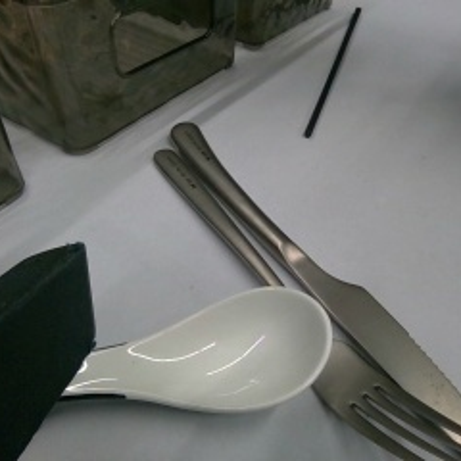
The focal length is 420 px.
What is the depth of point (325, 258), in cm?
19.1
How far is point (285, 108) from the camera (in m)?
0.275
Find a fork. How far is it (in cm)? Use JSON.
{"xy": [385, 413], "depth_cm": 14.0}
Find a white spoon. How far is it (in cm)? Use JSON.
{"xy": [235, 360], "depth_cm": 14.2}
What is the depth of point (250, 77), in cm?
29.8
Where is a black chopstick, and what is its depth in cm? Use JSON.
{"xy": [310, 129], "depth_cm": 25.9}
